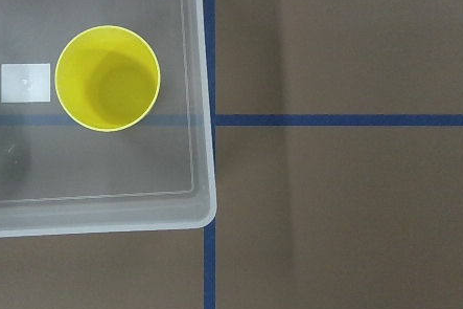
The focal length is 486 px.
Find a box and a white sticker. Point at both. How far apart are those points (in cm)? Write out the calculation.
Box: at (201, 37), depth ≈ 33.5 cm
White sticker: at (25, 84), depth ≈ 43.7 cm
Gap in the image plane ≈ 15.4 cm
Depth gap = 43.7 - 33.5 = 10.2 cm
Straight-line distance = √(gap in the image plane² + depth gap²) = √(15.4² + 10.2²) = 18.5 cm
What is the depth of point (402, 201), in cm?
41.6
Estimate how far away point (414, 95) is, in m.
0.42
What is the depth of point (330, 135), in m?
0.42
